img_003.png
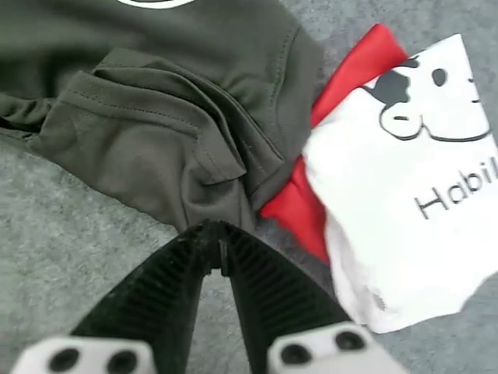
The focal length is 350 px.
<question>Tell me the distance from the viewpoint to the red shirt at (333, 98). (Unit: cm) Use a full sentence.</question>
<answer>The estimated depth of the red shirt at (333, 98) from the camera is 22.1 centimeters.</answer>
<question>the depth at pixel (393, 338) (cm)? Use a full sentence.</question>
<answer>From the lens, pixel (393, 338) is about 30.2 centimeters away.</answer>
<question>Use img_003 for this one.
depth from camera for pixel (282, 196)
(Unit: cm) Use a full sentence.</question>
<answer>The depth of pixel (282, 196) is 21.2 centimeters.</answer>
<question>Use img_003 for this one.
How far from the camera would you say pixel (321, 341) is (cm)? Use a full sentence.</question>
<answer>Pixel (321, 341) sits 7.7 centimeters from the camera.</answer>
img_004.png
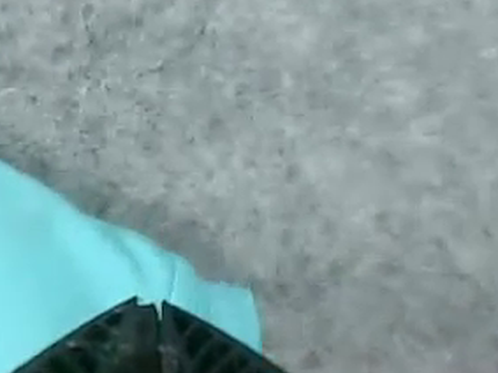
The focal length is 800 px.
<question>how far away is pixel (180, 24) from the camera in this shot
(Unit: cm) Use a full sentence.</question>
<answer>From the look of it, pixel (180, 24) is 17.1 centimeters from the camera.</answer>
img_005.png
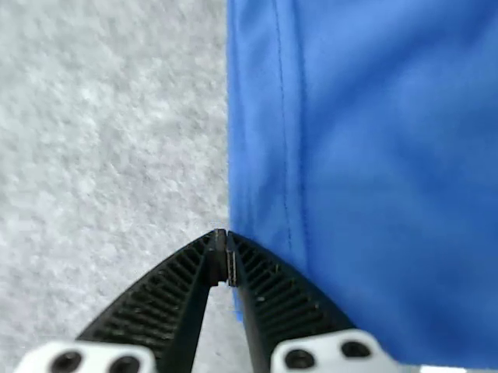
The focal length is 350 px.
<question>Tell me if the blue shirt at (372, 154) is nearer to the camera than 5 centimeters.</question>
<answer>Nope</answer>
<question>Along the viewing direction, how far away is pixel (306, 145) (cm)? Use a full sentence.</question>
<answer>Relative to the camera, pixel (306, 145) sits at a depth of 11.6 centimeters.</answer>
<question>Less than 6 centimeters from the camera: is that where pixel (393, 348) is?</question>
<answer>Nope</answer>
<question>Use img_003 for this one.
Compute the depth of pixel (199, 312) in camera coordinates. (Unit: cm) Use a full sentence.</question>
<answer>Pixel (199, 312) lies at roughly 23.7 centimeters from the camera.</answer>
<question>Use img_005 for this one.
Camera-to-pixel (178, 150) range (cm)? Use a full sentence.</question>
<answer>Pixel (178, 150) has a depth from the camera of 12.9 centimeters.</answer>
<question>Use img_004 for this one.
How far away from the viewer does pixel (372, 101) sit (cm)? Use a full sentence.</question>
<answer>The z-distance from the camera to pixel (372, 101) is 18.3 centimeters.</answer>
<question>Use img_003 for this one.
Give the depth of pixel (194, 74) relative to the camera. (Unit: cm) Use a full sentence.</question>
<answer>Pixel (194, 74) has a depth from the camera of 18.1 centimeters.</answer>
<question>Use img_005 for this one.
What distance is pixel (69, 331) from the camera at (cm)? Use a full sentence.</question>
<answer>From the lens, pixel (69, 331) is about 15.4 centimeters away.</answer>
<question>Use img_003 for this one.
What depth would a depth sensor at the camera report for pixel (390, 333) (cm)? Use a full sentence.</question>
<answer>Along the camera's viewing axis, pixel (390, 333) is 29.9 centimeters out.</answer>
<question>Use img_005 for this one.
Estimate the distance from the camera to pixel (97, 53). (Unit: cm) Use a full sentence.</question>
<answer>Pixel (97, 53) is at a depth of 12.9 centimeters.</answer>
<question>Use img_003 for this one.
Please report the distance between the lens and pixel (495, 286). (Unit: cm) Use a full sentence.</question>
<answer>The depth of pixel (495, 286) is 33.2 centimeters.</answer>
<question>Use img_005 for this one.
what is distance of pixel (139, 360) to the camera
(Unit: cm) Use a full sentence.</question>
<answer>The camera's distance to pixel (139, 360) comes out to 7.1 centimeters.</answer>
